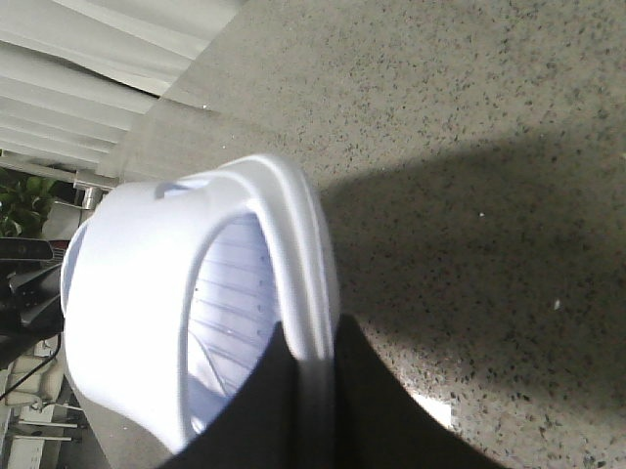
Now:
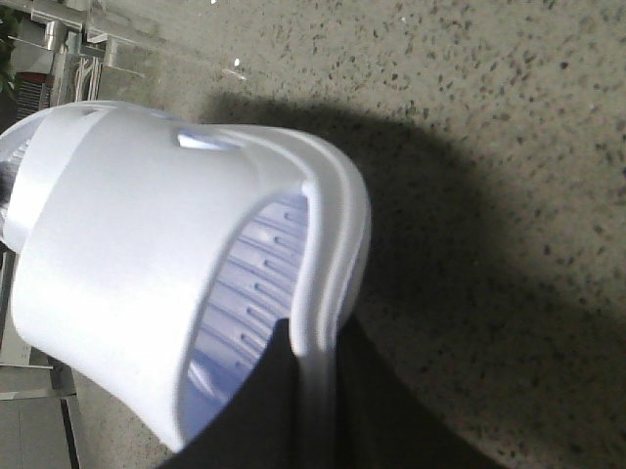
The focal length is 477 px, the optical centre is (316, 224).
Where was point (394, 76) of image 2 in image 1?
[340, 135]
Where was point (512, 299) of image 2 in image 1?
[398, 203]
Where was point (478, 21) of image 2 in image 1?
[371, 100]
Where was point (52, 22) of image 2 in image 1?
[90, 188]
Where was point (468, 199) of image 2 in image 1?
[377, 173]
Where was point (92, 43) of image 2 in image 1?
hidden
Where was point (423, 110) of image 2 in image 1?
[354, 145]
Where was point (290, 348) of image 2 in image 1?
on the gripper
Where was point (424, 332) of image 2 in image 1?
[368, 240]
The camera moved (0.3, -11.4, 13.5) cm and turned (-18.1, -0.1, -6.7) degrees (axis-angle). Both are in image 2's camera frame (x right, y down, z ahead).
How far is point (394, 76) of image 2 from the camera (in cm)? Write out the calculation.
In image 1: (340, 135)
Lens distortion: small
Corrected for the turn = (340, 135) rotated by (18.1, 0.1, 6.7) degrees = (365, -32)
Shift in y = -32 − 76 = -108 px
Pixels from centre = -32 − 224 = -256 px
Depth = (focal length × move down − pixels from centre × move ahead) / shift = (477 × (-11.4) − (-256) × 13.5) / (-108) = (-5437.8 − (-3456)) / (-108) = -1981.8 / (-108) = 18.3 cm
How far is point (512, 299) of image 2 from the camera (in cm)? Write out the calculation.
In image 1: (398, 203)
Lens distortion: small
Corrected for the turn = (398, 203) rotated by (18.1, 0.1, 6.7) degrees = (415, 56)
Shift in y = 56 − 299 = -243 px
Pixels from centre = 56 − 224 = -168 px
Depth = (focal length × move down − pixels from centre × move ahead) / shift = (477 × (-11.4) − (-168) × 13.5) / (-243) = (-5437.8 − (-2268)) / (-243) = -3169.8 / (-243) = 13.0 cm
